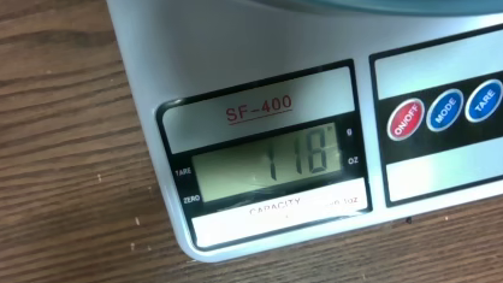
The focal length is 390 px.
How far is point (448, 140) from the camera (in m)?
0.14
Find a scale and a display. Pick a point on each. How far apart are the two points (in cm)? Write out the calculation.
Scale: pixel (337, 123), depth ≈ 13.6 cm
Display: pixel (295, 155), depth ≈ 13.9 cm
Offset across the image ≈ 1.8 cm
Depth offset = 13.9 - 13.6 = 0.3 cm
Distance = sqrt(offset across the image^2 + depth offset^2) = sqrt(1.8^2 + 0.3^2) = 1.8 cm
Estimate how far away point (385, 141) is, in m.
0.14
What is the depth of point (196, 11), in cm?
12.4
